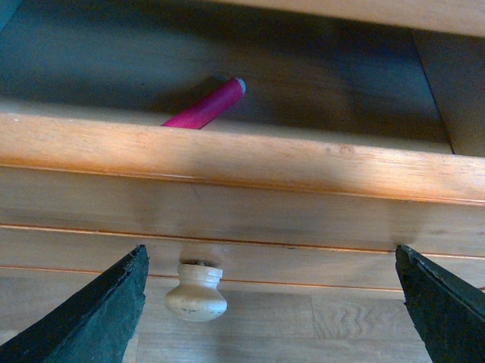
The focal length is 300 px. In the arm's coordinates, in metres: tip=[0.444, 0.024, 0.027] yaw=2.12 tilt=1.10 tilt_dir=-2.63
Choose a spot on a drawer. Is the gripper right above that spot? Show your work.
Drawer: pixel (242, 162)
Spot straight below the gripper: (266, 252)
Error right in the image ≈ -0.011 m
Error up in the image ≈ 0.005 m
Image right, in the arm's axes = (cos(yaw), sin(yaw)) = (cos(2.12), sin(2.12)) = (-0.522, 0.853)
Image up, in the arm's axes = (-sin(yaw), cos(yaw)) = (-0.853, -0.522)
Move = error right × image right + error up × image up = -0.011 × (-0.522, 0.853) + 0.005 × (-0.853, -0.522) = (0.001, -0.012) m
Goal = tip + move = (0.444, 0.024) + (0.001, -0.012) = (0.445, 0.012) m
Distance to move = √(0.001² + (-0.012)²) = 0.012 m
Lined up (within 0.02 m)? 0.012 < 0.02, so yes
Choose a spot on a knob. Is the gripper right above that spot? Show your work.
Knob: pixel (196, 292)
Spot straight below the gripper: (266, 252)
Error right in the image ≈ -0.023 m
Error up in the image ≈ -0.009 m
Image right, in the arm's axes = (cos(yaw), sin(yaw)) = (cos(2.12), sin(2.12)) = (-0.522, 0.853)
Image up, in the arm's axes = (-sin(yaw), cos(yaw)) = (-0.853, -0.522)
Move = error right × image right + error up × image up = -0.023 × (-0.522, 0.853) + (-0.009) × (-0.853, -0.522) = (0.020, -0.015) m
Goal = tip + move = (0.444, 0.024) + (0.020, -0.015) = (0.464, 0.009) m
Distance to move = √(0.020² + (-0.015)²) = 0.025 m
Lined up (within 0.02 m)? 0.025 ≥ 0.02, so no
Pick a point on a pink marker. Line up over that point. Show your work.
Pink marker: pixel (206, 105)
Spot straight below the gripper: (266, 252)
Error right in the image ≈ -0.029 m
Error up in the image ≈ 0.108 m
Image right, in the arm's axes = (cos(yaw), sin(yaw)) = (cos(2.12), sin(2.12)) = (-0.522, 0.853)
Image up, in the arm's axes = (-sin(yaw), cos(yaw)) = (-0.853, -0.522)
Move = error right × image right + error up × image up = -0.029 × (-0.522, 0.853) + 0.108 × (-0.853, -0.522) = (-0.077, -0.081) m
Goal = tip + move = (0.444, 0.024) + (-0.077, -0.081) = (0.367, -0.057) m
Distance to move = √((-0.077)² + (-0.081)²) = 0.112 m
Lined up before moving (within 0.02 m)? 0.112 ≥ 0.02, so no
